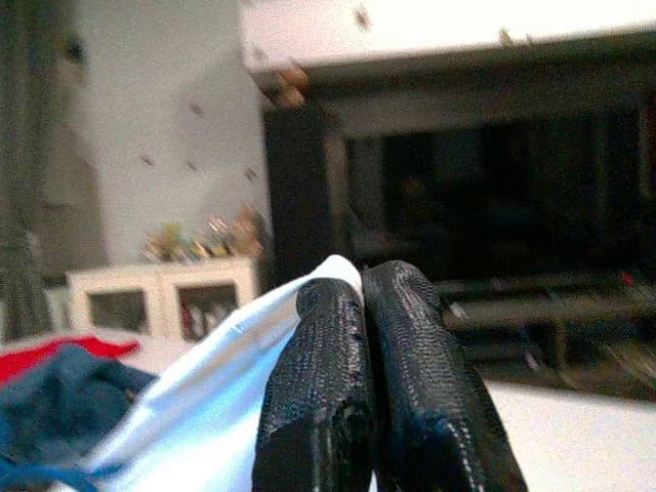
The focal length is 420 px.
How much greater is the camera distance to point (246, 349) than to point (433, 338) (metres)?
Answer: Depth-wise, point (246, 349) exceeds point (433, 338) by 0.047 meters.
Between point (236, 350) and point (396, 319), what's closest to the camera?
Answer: Of point (236, 350) and point (396, 319), nearest the camera position is point (396, 319).
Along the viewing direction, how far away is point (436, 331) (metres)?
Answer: From where the picture was taken, point (436, 331) is about 0.069 meters away.
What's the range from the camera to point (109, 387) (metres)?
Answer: Point (109, 387) has a depth from the camera of 0.650 meters.
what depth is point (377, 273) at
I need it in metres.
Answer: Relative to the camera, point (377, 273) sits at a depth of 0.097 meters.
